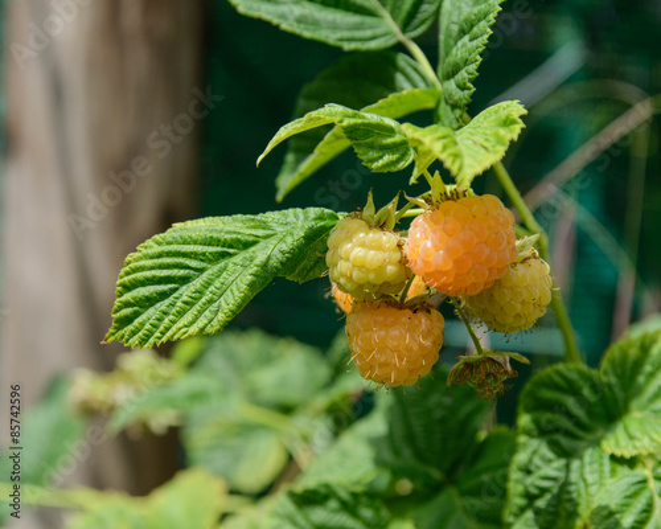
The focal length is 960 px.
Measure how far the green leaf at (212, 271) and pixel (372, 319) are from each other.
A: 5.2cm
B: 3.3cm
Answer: B
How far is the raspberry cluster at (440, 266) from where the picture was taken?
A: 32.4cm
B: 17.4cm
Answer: B
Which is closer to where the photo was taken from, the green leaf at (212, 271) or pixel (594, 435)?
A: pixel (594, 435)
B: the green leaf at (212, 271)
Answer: B
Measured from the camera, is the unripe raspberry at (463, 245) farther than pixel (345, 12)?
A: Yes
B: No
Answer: B
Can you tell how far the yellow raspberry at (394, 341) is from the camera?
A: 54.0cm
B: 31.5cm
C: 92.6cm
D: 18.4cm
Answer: D
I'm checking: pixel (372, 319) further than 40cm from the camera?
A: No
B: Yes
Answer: A
